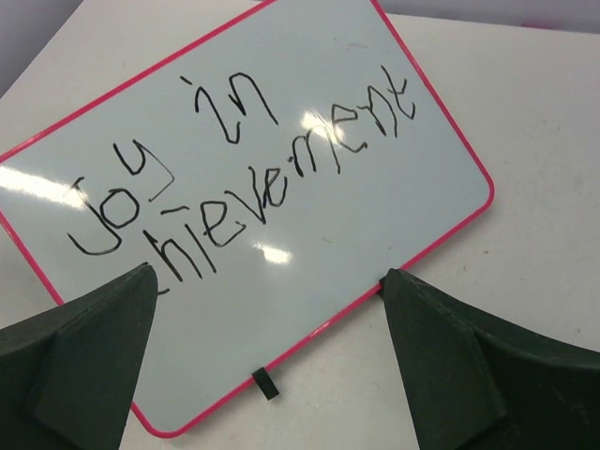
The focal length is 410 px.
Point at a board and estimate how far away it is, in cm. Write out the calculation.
Pixel: (270, 169)
Opposite edges: (114, 278), (416, 64)
Span in pixels = √((416 − 114)² + (278 − 64)²) = 370 px
Physical span ≈ 36.5 cm
Distance = focal length × physical span ÷ span in pixels = 410 × 36.5 ÷ 370 = 40.4 cm
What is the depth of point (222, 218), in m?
0.384
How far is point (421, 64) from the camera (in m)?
0.568
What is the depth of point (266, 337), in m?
0.386
